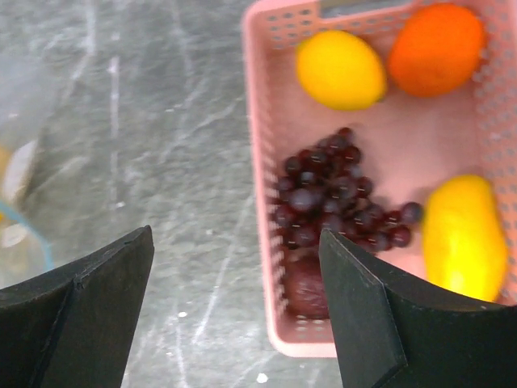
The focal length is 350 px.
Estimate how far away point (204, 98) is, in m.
0.390
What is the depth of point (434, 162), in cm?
33.9
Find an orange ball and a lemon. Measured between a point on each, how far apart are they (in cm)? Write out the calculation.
Orange ball: at (436, 48), depth ~ 27.5 cm
Lemon: at (341, 70), depth ~ 30.4 cm
Offset in the image plane ~ 6.9 cm
Depth offset = 30.4 - 27.5 = 2.9 cm
Straight-line distance = sqrt(offset in the image plane**2 + depth offset**2) = sqrt(6.9**2 + 2.9**2) = 7.5 cm
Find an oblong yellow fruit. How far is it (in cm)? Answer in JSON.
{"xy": [464, 236], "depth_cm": 28.2}
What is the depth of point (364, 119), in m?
0.353
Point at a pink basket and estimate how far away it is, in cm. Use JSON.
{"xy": [260, 162], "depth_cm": 29.1}
